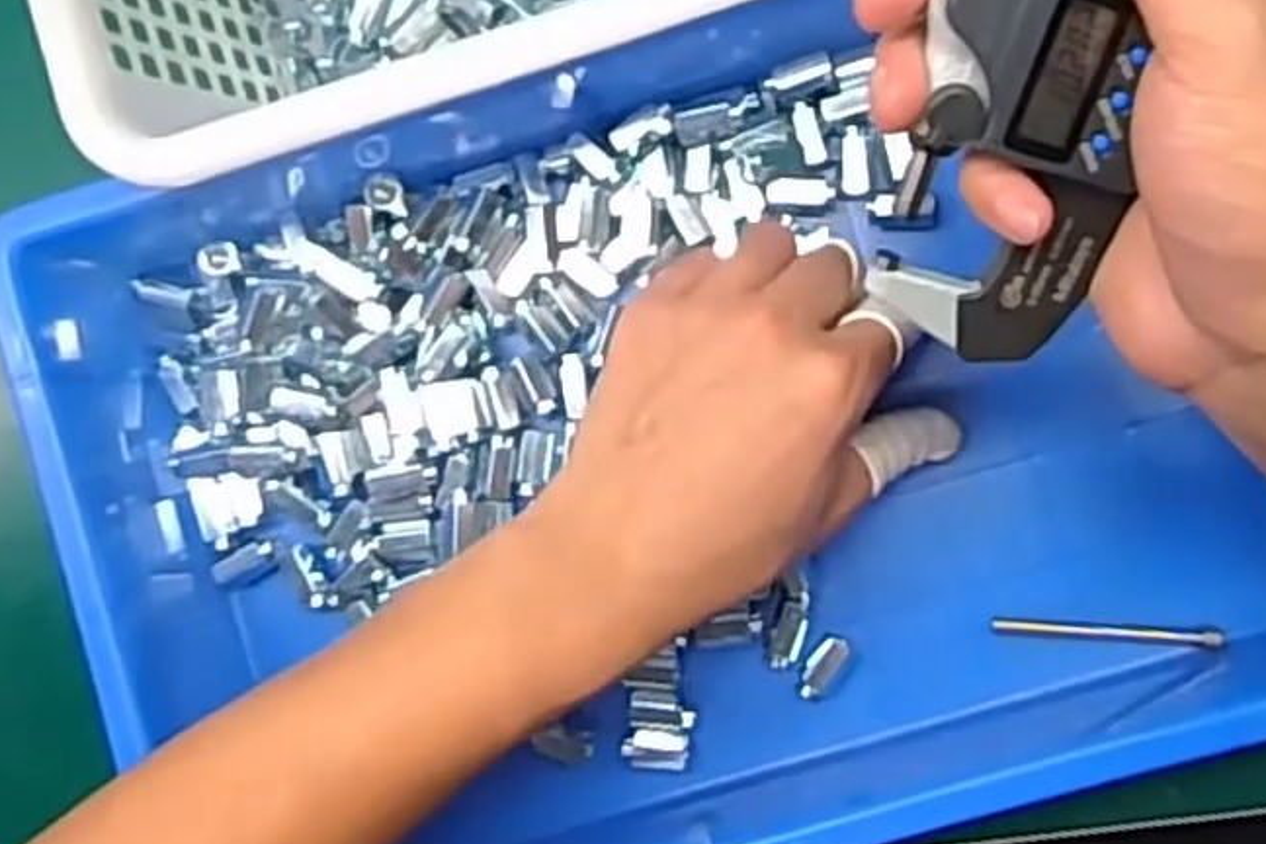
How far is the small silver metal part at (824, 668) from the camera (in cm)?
39.5
